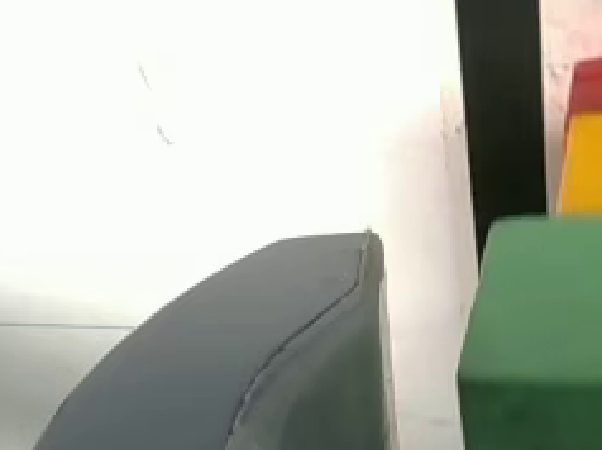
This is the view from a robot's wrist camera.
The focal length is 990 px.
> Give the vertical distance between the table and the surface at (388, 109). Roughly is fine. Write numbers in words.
Zero centimetres.
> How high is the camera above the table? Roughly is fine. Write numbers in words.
Twenty-one centimetres.
